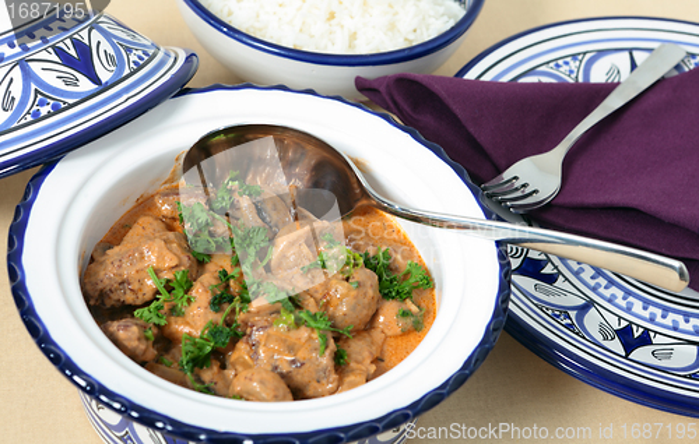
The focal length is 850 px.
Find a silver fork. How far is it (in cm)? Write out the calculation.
Location: (548, 165)
Edge pixels: (502, 204), (678, 46)
Apparent span = √((678 − 502)² + (204 − 46)²) = 237 px
Real span ≈ 13.8 cm
Distance from the camera = focal length × real span / apparent span = 850 × 13.8 / 237 = 49.5 cm
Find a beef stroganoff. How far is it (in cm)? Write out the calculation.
Location: (259, 292)
Edge pixels: (85, 275), (435, 312)
Apparent span = √((435 − 85)² + (312 − 275)²) = 352 px
Real span ≈ 17.0 cm
Distance from the camera = focal length × real span / apparent span = 850 × 17.0 / 352 = 41.1 cm
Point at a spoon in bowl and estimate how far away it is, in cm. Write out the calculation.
Location: (354, 191)
Edge pixels: (195, 145), (685, 279)
Apparent span = √((685 − 195)² + (279 − 145)²) = 508 px
Real span ≈ 26.9 cm
Distance from the camera = focal length × real span / apparent span = 850 × 26.9 / 508 = 45.0 cm
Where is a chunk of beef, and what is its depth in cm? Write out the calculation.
Location: (136, 263)
Edge pixels: (85, 295), (183, 236)
Apparent span = √((183 − 85)² + (295 − 236)²) = 114 px
Real span ≈ 5.5 cm
Distance from the camera = focal length × real span / apparent span = 850 × 5.5 / 114 = 41.0 cm
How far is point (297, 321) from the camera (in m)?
0.402
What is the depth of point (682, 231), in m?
0.475
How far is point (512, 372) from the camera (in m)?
0.476
